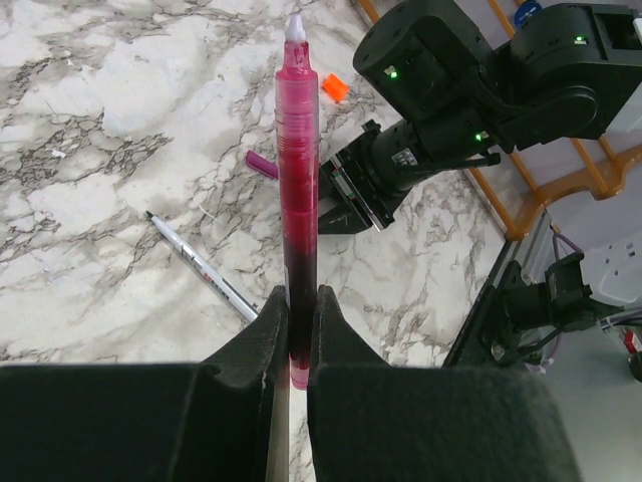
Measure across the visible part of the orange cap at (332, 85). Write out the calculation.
Actual size ~ 3.2 cm
Edge pixels: (325, 79), (344, 95)
Apparent size = sqrt((344 - 325)**2 + (95 - 79)**2) = 25 px
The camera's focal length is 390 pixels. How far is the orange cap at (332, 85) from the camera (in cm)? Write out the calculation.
Distance from the camera = focal length * actual size / apparent size = 390 * 3.2 / 25 = 49.9 cm
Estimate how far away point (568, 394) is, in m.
0.64
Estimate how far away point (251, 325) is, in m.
0.10
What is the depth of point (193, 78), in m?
0.39
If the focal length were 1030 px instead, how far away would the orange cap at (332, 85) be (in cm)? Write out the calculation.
Distance from the camera = focal length * actual size / apparent size = 1030 * 3.2 / 25 = 131.8 cm
